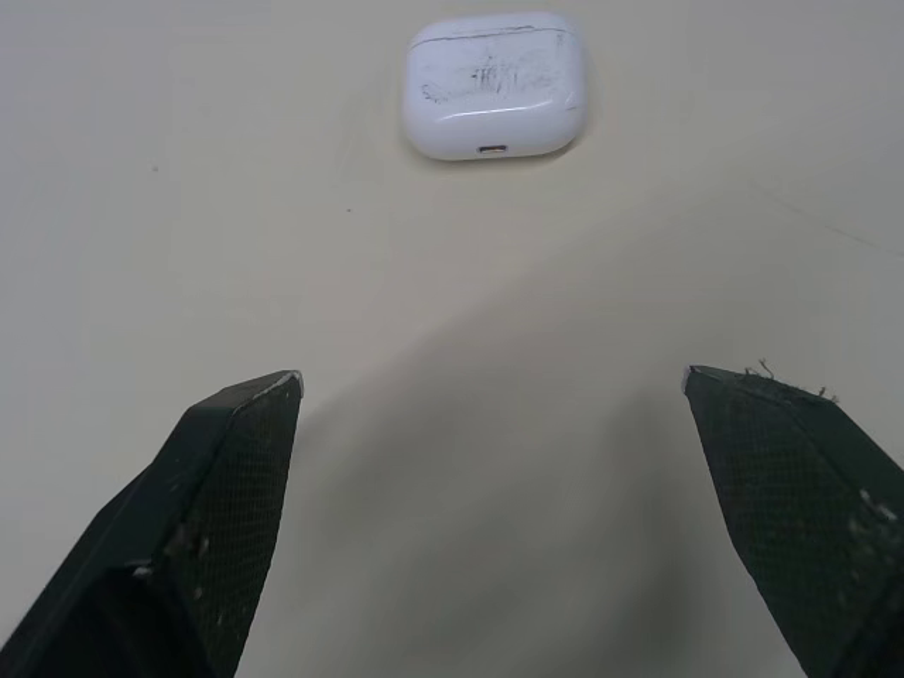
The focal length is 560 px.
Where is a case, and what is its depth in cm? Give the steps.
Position in the image: (492, 86)
Edge pixels: (402, 92), (587, 81)
Apparent size = √((587 - 402)² + (92 - 81)²) = 185 px
True size ≈ 4.8 cm
Distance from the camera = focal length × true size / apparent size = 560 × 4.8 / 185 = 14.5 cm
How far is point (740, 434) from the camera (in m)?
0.083
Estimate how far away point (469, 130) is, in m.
0.142
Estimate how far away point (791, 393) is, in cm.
7.7
